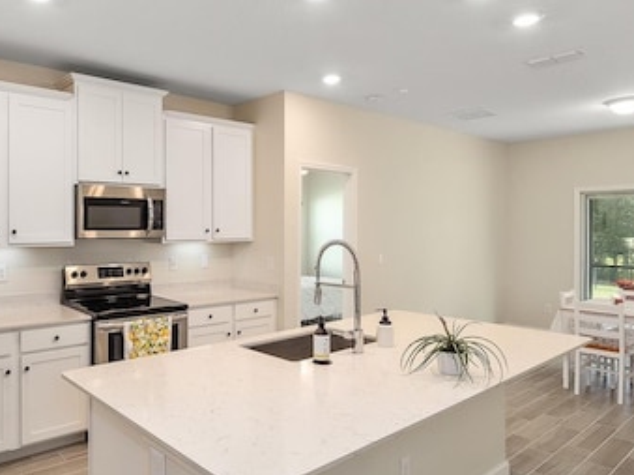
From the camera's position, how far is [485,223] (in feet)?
24.3

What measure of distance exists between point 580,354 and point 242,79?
387cm

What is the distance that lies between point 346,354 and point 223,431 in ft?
3.52

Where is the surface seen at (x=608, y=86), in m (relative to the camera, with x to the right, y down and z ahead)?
(2.39, -1.29, 4.83)

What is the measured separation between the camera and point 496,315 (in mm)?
7755

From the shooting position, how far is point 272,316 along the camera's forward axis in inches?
174

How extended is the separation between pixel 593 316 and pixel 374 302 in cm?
187

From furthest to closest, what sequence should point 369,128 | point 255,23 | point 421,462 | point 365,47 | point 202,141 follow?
point 369,128 → point 202,141 → point 365,47 → point 255,23 → point 421,462

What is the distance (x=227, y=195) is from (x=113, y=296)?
1356mm

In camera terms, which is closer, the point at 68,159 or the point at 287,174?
the point at 68,159

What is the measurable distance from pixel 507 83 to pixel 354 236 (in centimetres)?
187

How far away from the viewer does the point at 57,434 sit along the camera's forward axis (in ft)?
9.61

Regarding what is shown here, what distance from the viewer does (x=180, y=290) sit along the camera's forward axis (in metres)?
4.29

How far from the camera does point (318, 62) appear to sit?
3.73 meters

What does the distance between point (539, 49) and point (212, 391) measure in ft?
10.7

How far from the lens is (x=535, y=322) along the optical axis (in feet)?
25.1

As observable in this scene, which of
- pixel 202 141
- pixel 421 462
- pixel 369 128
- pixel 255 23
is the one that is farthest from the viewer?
pixel 369 128

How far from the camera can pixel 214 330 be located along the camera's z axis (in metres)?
3.91

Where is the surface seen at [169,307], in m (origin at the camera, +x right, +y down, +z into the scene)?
(-1.11, 0.52, 3.50)

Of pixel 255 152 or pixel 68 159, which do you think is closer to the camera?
pixel 68 159

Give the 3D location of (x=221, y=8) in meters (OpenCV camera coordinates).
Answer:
(-0.55, -1.29, 2.70)

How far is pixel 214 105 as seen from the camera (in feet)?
15.3

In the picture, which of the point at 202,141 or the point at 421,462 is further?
the point at 202,141
